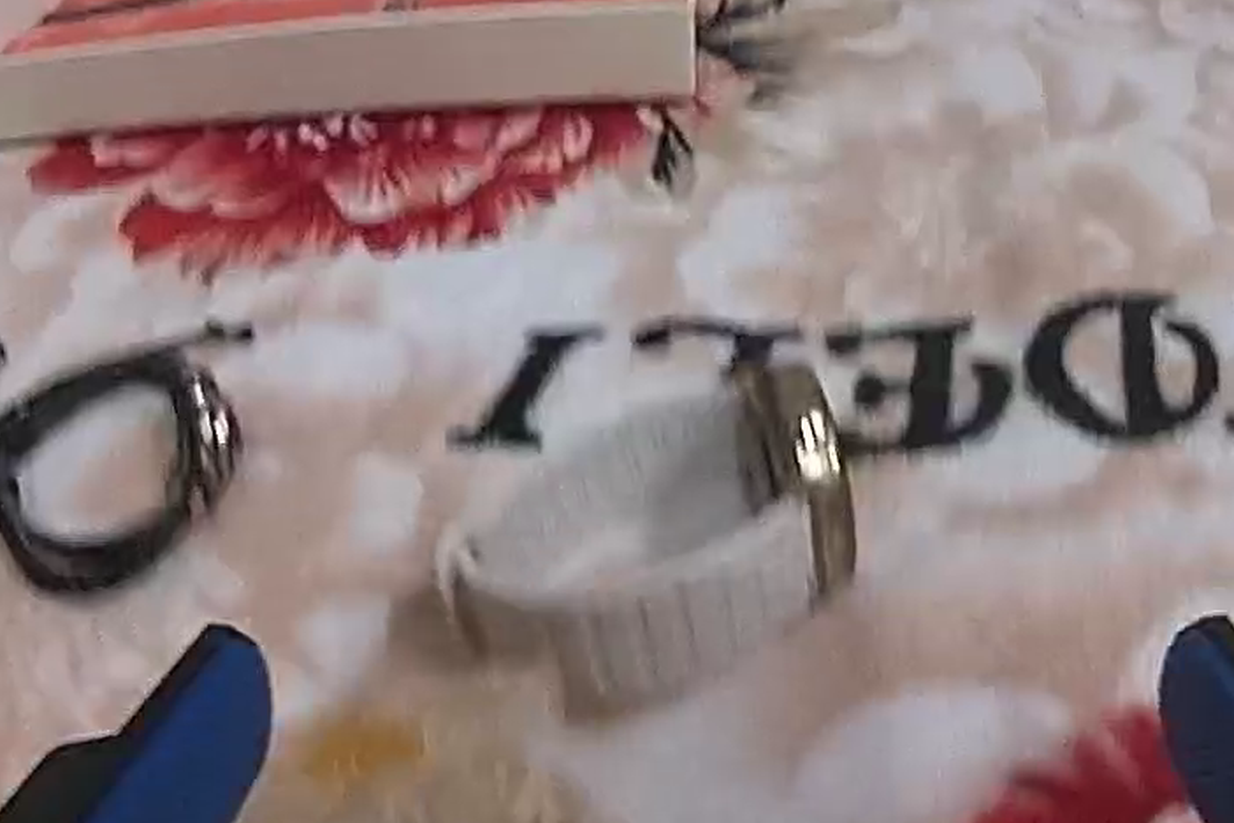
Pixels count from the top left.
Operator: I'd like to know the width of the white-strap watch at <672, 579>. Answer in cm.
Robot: 6.8 cm
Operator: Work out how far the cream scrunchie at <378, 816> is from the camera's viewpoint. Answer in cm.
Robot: 12.6 cm
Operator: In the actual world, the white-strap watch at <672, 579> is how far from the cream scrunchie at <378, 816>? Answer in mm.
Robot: 57 mm
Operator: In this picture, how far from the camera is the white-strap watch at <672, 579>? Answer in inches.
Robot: 6.3 in
